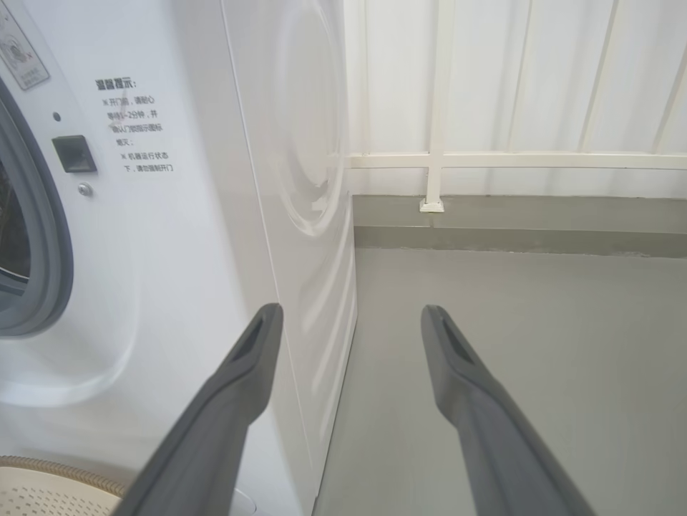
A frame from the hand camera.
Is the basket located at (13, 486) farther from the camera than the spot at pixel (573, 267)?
no

